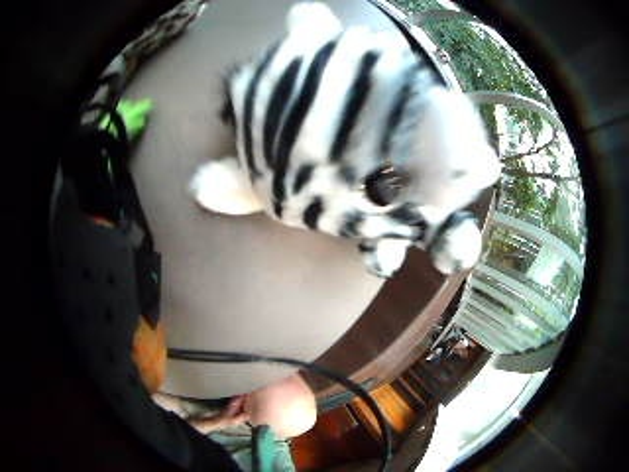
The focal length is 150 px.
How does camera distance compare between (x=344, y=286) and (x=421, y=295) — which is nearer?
(x=344, y=286)

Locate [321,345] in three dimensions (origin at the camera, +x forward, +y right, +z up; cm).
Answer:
(14.4, 0.3, -13.7)

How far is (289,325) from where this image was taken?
0.12m

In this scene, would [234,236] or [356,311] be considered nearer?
[234,236]

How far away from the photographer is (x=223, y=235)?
0.283ft

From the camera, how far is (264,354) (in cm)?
11.7

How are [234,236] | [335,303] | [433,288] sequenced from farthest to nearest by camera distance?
[433,288] → [335,303] → [234,236]

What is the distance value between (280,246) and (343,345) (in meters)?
0.62

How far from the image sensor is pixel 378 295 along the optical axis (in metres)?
0.58

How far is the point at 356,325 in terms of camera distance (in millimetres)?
538

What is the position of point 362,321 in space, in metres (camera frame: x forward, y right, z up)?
(0.537, 0.180, -0.391)

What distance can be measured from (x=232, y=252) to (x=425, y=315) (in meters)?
0.69

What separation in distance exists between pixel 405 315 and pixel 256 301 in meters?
0.58

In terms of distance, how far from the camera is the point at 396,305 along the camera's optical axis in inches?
19.94

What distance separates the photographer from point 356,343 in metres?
0.48

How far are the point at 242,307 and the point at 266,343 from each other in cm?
5.1

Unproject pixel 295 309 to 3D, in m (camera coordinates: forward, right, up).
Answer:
(0.118, -0.020, -0.071)

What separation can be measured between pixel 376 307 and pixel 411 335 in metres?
0.21

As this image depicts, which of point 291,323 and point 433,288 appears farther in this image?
point 433,288

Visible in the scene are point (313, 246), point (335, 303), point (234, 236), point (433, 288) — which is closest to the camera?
point (234, 236)

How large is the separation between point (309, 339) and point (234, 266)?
0.11 m

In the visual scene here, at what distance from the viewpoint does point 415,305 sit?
0.46 m

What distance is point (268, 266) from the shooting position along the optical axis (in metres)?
0.10
